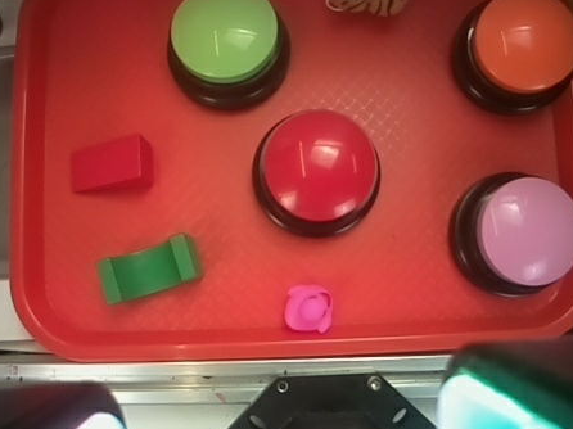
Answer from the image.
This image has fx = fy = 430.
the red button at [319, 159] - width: 77 millimeters
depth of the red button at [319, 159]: 272 millimeters
